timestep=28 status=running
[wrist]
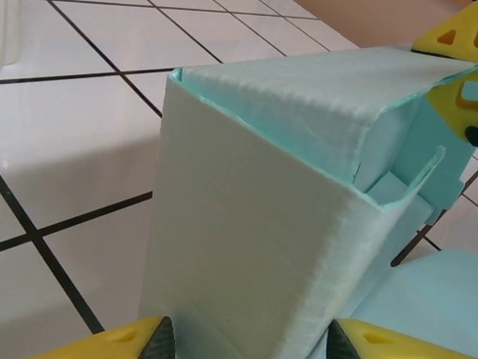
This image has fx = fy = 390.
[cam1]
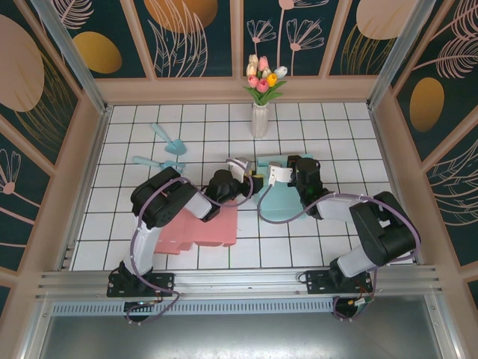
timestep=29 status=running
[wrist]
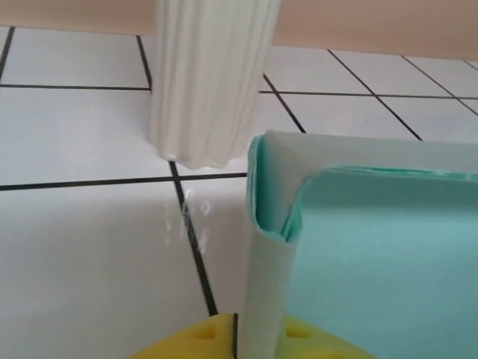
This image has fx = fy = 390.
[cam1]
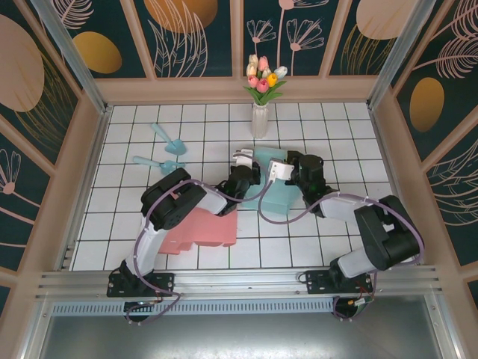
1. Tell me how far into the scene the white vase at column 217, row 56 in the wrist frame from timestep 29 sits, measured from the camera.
7.1 inches.
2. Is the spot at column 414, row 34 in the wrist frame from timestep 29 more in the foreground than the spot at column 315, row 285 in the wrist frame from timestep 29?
No.
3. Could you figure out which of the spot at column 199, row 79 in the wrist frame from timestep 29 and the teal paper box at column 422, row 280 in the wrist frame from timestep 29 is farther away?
The spot at column 199, row 79 in the wrist frame from timestep 29.
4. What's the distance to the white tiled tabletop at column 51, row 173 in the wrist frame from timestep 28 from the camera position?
6.8 inches.
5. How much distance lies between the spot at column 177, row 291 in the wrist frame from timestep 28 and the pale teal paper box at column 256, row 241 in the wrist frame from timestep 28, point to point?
1.2 inches.
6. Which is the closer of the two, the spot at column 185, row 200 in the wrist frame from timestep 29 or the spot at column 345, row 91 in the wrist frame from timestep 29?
The spot at column 185, row 200 in the wrist frame from timestep 29.
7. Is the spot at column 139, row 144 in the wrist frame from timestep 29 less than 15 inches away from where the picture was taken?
Yes.
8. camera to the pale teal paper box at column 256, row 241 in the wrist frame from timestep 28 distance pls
2.7 inches.
